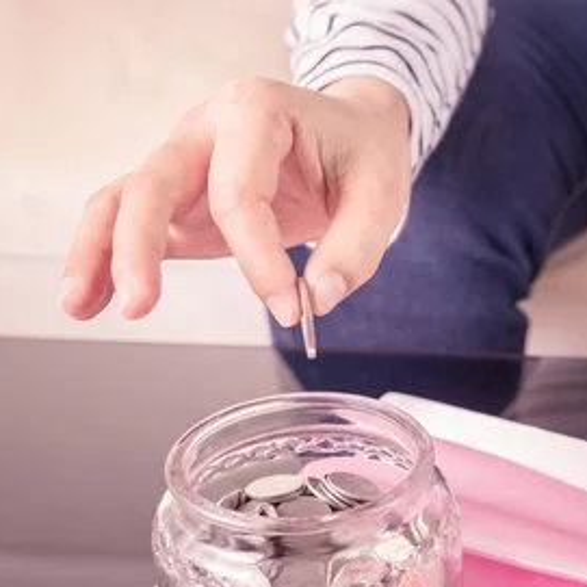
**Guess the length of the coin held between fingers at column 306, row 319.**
27 millimetres

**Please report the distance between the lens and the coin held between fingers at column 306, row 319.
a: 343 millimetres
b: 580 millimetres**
b

